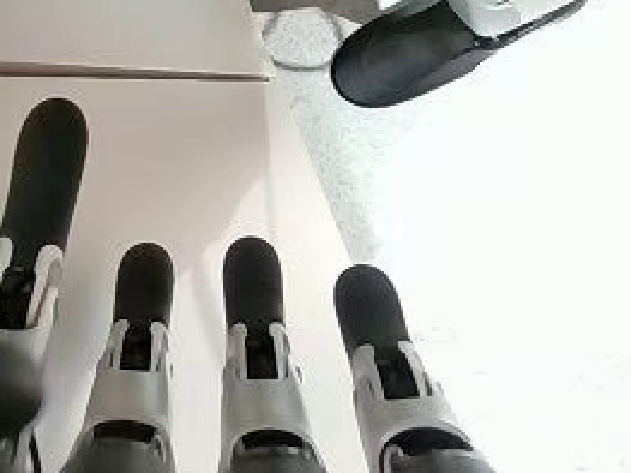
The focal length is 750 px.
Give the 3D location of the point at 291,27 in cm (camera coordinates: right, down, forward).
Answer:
(-1.7, -16.4, 57.8)

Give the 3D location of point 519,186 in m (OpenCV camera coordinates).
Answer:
(0.147, -0.041, 0.599)

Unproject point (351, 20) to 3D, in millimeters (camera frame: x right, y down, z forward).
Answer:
(28, -160, 551)

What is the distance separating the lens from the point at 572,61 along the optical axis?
57.6 centimetres

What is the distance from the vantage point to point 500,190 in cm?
60.0

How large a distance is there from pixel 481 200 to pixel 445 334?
0.108m

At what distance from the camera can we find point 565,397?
63.6 cm

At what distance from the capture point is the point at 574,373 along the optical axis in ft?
2.070

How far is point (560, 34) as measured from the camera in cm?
57.1

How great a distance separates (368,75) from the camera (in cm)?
53.8

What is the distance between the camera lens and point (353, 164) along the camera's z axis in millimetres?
598

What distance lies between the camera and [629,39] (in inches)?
22.48

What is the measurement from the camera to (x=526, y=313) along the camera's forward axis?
2.041 ft
